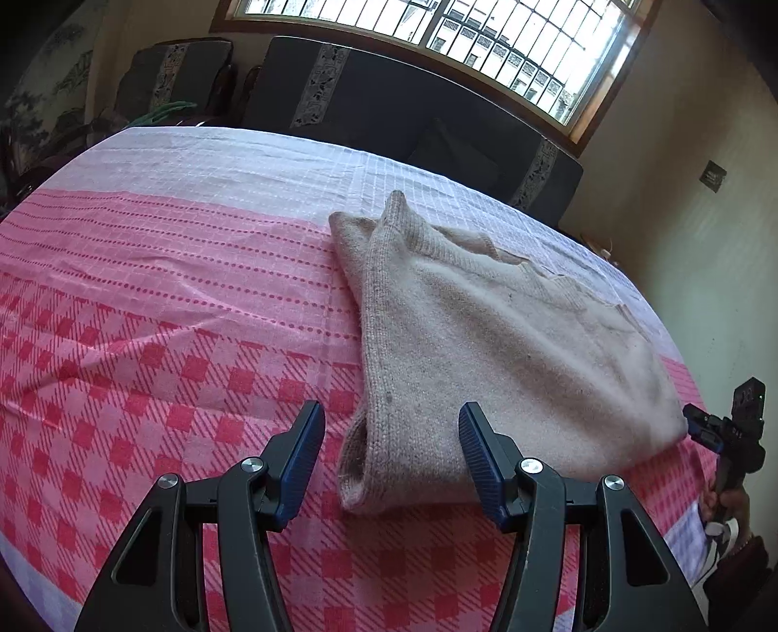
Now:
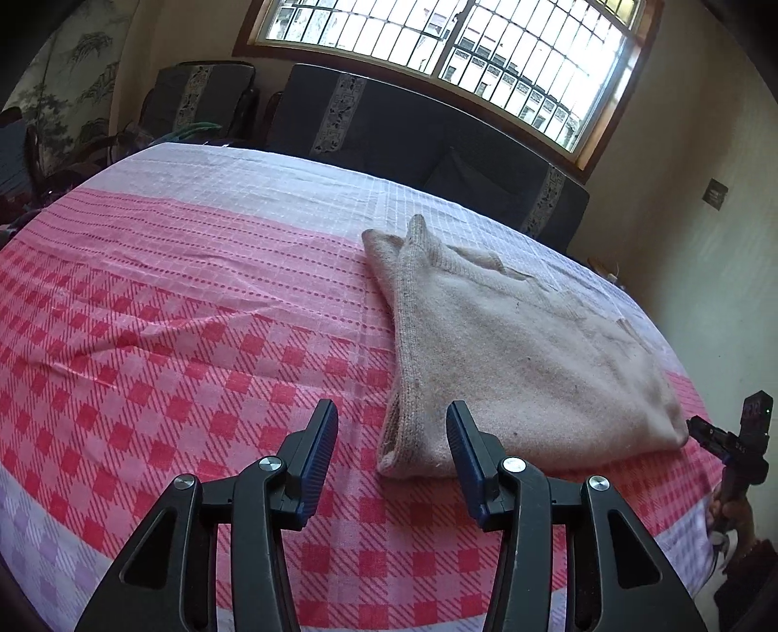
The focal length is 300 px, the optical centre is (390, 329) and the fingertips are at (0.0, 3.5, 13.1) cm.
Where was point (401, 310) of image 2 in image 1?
[370, 307]
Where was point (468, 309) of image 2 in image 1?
[453, 300]
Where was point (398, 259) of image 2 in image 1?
[369, 245]
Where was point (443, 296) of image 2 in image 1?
[422, 287]
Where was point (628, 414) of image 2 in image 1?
[631, 424]
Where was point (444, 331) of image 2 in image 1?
[424, 331]
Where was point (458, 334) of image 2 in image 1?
[441, 334]
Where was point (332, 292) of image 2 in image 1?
[291, 292]
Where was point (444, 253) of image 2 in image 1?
[427, 234]
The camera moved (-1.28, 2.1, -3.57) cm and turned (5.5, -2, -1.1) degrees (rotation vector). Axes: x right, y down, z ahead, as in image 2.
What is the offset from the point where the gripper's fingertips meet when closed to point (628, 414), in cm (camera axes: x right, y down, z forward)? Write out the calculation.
In image 1: (631, 424)
Lens distortion: too large to triangulate
Depth ≈ 19.6 cm
Right of the camera ≈ 21.3 cm
Down from the camera ≈ 7.5 cm
Offset = (right, down, depth) − fingertips = (21.3, 7.5, 19.6) − (0.0, 3.5, 13.1) = (21.3, 4.0, 6.5) cm
Between the fingers? no
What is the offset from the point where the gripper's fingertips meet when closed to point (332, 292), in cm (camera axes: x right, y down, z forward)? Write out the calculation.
In image 1: (291, 292)
Lens distortion: too large to triangulate
Depth ≈ 22.2 cm
Right of the camera = (x − centre x) × depth / focal length = (332 − 390) × 22.2 / 300 = -4.3 cm
Down from the camera = (y − centre y) × depth / focal length = (292 − 329) × 22.2 / 300 = -2.7 cm
Offset = (right, down, depth) − fingertips = (-4.3, -2.7, 22.2) − (0.0, 3.5, 13.1) = (-4.3, -6.2, 9.1) cm
Between the fingers? no
